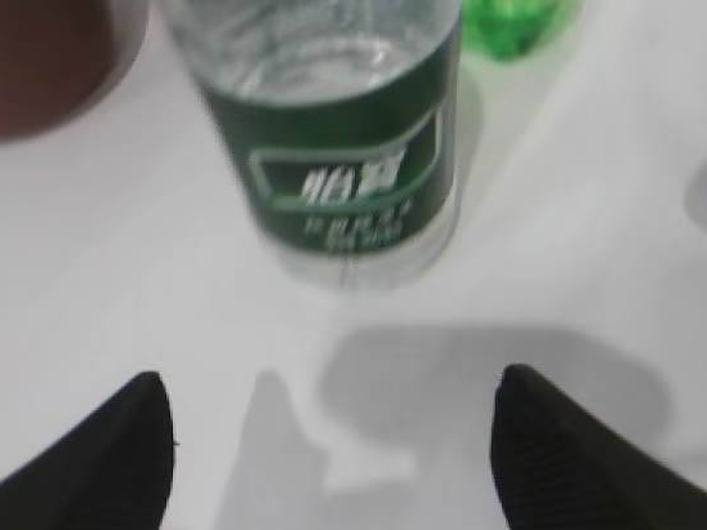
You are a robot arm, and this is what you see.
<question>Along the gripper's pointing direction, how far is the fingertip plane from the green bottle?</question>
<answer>about 0.092 metres</answer>
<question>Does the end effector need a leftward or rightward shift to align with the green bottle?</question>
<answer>right</answer>
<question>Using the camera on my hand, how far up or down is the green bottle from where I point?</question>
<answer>up by 0.065 metres</answer>
